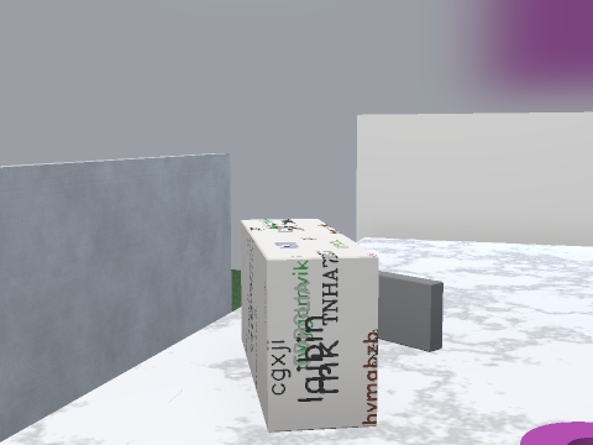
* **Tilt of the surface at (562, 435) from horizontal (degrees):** 0
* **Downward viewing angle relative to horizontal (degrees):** 7
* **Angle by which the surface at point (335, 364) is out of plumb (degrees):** 0
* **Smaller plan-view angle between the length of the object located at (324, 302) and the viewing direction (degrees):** 8
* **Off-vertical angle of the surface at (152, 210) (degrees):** 0
